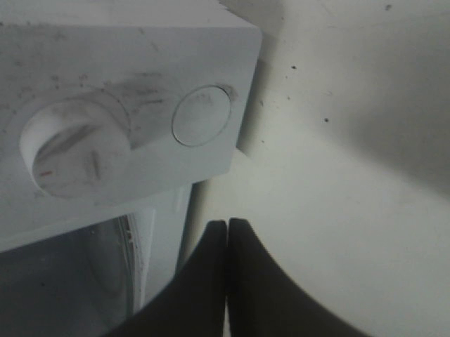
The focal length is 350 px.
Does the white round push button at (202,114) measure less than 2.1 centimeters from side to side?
no
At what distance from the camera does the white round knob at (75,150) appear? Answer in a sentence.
It's about 13.0 centimeters away.
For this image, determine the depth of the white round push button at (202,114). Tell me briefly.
Looks like 17.9 centimeters.
